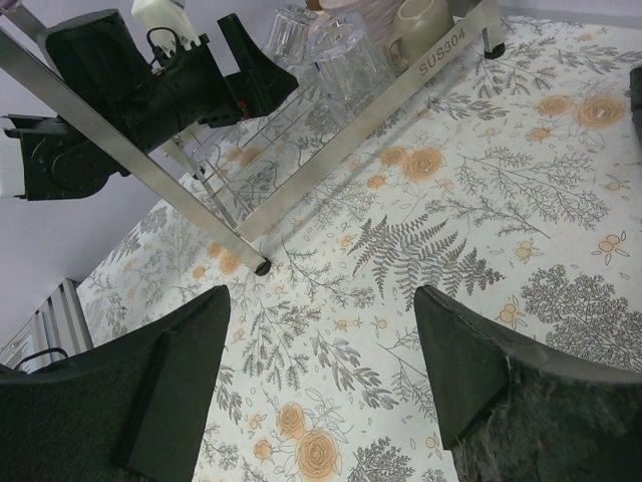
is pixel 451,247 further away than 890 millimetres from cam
No.
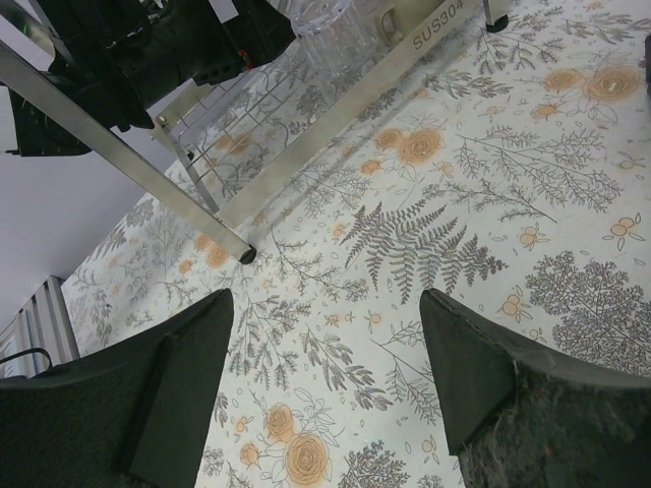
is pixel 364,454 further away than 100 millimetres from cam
Yes.
